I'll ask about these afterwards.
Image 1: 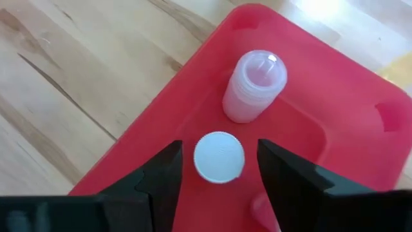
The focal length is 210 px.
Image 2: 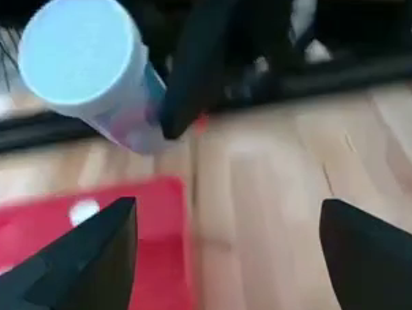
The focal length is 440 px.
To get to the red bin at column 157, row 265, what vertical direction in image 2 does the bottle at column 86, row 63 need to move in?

Down

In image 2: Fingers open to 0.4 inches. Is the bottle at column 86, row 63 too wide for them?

Yes

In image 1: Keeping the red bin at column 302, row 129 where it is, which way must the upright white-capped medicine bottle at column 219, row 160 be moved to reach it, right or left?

Right

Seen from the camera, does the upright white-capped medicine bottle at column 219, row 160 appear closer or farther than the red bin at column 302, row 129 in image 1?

Closer

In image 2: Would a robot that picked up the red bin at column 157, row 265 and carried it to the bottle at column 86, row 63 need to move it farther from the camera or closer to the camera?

Closer

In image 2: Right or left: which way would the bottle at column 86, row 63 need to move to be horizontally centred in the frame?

Right

